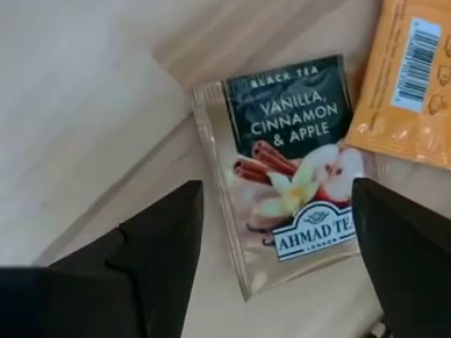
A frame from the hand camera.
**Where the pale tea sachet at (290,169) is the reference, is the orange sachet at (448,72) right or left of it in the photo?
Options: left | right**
right

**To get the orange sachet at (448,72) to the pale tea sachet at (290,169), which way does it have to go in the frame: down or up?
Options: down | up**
down

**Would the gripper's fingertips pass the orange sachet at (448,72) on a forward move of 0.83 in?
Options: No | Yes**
No

